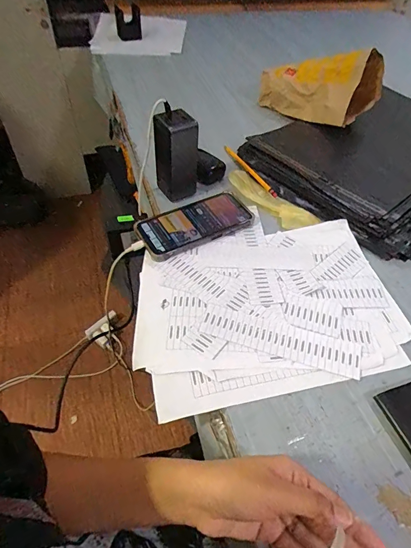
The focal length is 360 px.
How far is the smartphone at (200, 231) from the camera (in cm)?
54.5
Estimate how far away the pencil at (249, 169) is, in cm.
63.9
